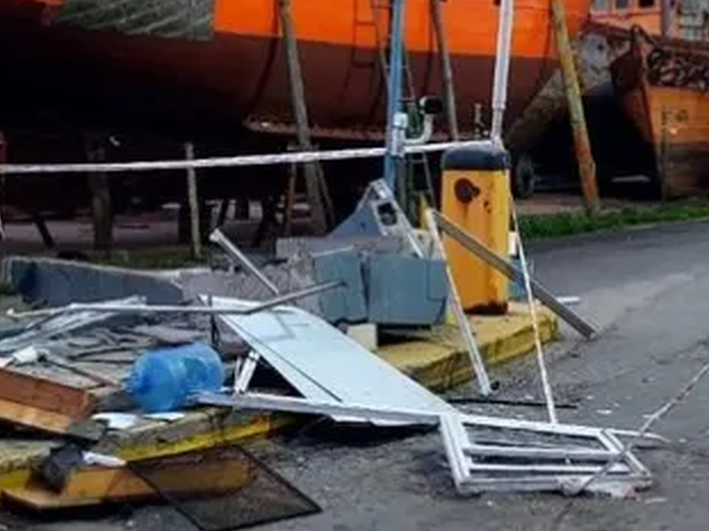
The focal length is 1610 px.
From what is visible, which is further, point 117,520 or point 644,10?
point 644,10

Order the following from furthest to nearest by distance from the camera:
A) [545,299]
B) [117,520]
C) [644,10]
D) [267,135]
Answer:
[644,10] → [267,135] → [545,299] → [117,520]

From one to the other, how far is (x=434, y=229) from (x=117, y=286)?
2.01 meters

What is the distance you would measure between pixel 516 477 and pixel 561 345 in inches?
156

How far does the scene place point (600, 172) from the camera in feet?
93.0

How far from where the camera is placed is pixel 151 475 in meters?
6.58

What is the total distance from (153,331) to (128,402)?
4.68ft

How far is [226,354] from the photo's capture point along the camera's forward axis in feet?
27.2

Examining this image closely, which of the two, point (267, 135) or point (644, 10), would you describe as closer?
point (267, 135)

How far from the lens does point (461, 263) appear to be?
10780 millimetres

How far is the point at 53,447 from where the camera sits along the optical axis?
6712mm

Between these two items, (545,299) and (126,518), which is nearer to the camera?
(126,518)

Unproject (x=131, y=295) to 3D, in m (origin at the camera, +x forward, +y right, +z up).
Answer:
(9.42, -1.32, -0.17)

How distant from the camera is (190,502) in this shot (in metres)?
6.43

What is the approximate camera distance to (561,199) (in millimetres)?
27385

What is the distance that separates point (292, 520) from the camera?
6.35 metres

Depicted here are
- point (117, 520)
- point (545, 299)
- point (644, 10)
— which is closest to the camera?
point (117, 520)

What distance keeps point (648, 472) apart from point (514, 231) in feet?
13.2

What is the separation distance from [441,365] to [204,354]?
1.85m

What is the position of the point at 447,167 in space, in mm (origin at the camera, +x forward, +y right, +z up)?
(10684, 610, 648)

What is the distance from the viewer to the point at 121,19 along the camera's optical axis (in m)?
14.6

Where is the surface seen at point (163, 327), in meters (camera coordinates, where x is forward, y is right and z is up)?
(8.79, -1.06, -0.34)

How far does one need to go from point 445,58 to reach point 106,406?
1064 centimetres
